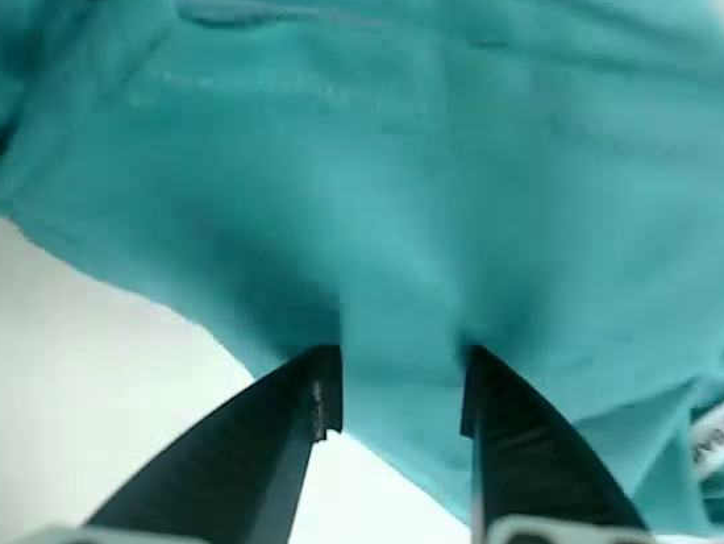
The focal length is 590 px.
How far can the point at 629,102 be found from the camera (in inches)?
4.42

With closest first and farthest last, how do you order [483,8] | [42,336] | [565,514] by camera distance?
[565,514] → [483,8] → [42,336]

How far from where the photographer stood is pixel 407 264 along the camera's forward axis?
0.420 feet

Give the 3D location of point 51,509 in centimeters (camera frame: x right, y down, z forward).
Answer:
(-9.5, 7.2, 18.2)

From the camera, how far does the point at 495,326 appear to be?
0.132 metres

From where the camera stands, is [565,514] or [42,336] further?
[42,336]

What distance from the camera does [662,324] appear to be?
128mm

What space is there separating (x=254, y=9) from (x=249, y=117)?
0.063ft

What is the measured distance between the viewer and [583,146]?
0.377ft

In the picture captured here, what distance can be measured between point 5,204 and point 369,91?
79mm

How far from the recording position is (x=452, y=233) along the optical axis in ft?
0.413

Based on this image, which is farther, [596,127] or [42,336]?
[42,336]

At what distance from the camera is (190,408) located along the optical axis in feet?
0.521

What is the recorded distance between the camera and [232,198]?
0.123m

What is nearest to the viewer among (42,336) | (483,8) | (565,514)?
(565,514)

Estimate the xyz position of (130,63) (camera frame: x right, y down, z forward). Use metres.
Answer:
(-0.044, -0.039, 0.114)

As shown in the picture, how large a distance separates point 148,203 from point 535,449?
0.292ft

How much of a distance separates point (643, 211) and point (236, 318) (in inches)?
3.54

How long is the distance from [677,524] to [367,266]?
0.340 feet

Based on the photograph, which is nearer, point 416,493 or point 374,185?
point 374,185

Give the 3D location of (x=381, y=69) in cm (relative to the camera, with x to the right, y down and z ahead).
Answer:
(0.4, -3.8, 11.2)

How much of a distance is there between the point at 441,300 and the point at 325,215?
0.105 ft

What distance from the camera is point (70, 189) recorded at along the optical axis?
0.124 meters
